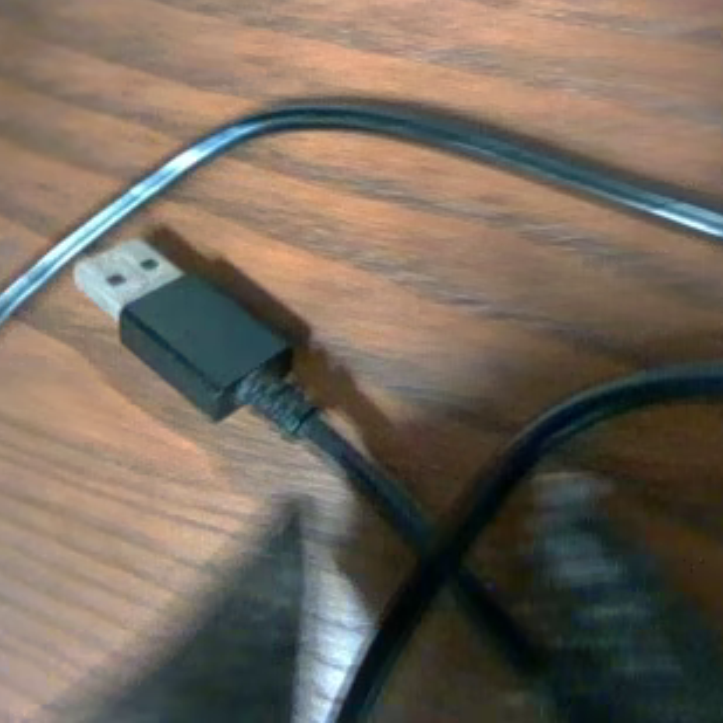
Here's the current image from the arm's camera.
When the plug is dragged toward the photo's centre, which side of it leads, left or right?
Right
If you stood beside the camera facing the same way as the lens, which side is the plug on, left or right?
Left
